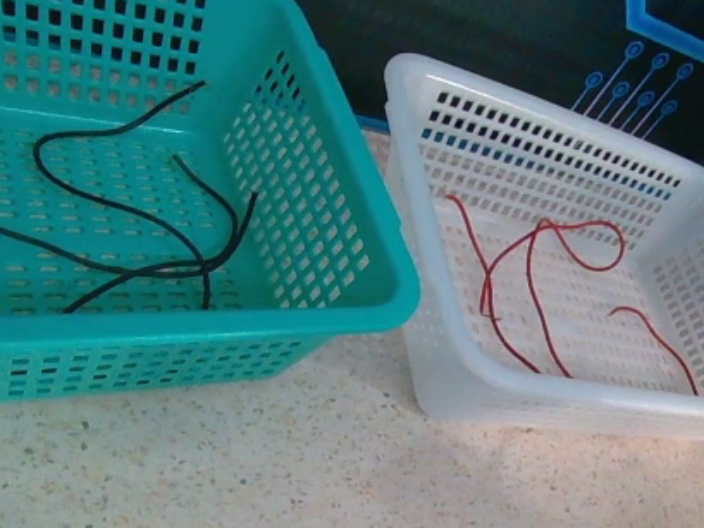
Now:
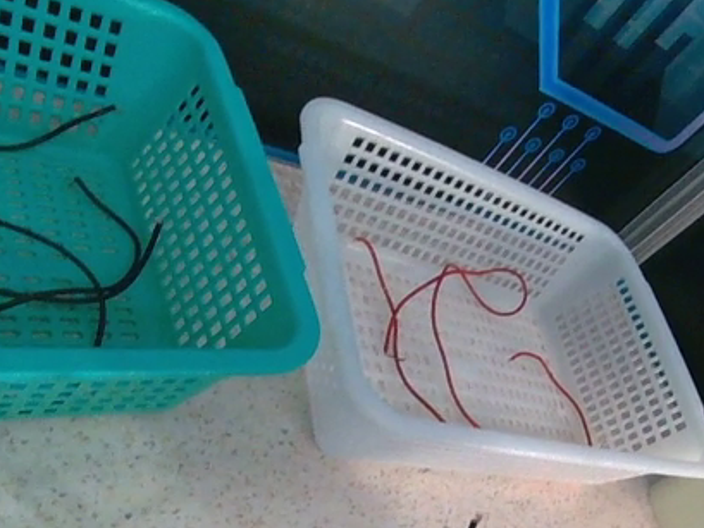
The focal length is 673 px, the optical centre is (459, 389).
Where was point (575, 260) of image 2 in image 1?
[672, 207]
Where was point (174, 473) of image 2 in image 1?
[284, 439]
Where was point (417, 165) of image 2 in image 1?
[503, 117]
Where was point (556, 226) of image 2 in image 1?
[651, 171]
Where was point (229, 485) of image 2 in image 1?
[337, 449]
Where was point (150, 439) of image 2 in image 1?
[258, 406]
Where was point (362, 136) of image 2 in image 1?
[446, 90]
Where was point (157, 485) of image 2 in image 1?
[268, 451]
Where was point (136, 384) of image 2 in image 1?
[244, 349]
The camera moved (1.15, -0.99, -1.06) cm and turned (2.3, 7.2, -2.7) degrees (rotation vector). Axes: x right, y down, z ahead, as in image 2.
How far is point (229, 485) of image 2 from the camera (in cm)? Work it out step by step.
In image 1: (337, 449)
Lens distortion: small
With the camera's turn undone = (337, 449) rotated by (-2.3, -7.2, 2.7) degrees = (243, 471)
Shift in x = 243 - 229 = 14 px
Pixels from centre = 243 - 459 = -216 px
Depth = (focal length * move right - pixels from centre * move ahead) / shift = (673 * 1.15 - (-216) * (-1.06)) / 14 = (773.95 - 228.96) / 14 = 544.99 / 14 = 38.9 cm
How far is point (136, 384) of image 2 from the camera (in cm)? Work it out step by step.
In image 1: (244, 349)
Lens distortion: small
With the camera's turn undone = (244, 349) rotated by (-2.3, -7.2, 2.7) degrees = (149, 362)
Shift in y = 362 - 384 = -22 px
Pixels from centre = 362 - 389 = -27 px
Depth = (focal length * move down - pixels from centre * move ahead) / shift = (673 * (-0.99) - (-27) * (-1.06)) / (-22) = (-666.27 - 28.62) / (-22) = -694.89 / (-22) = 31.6 cm
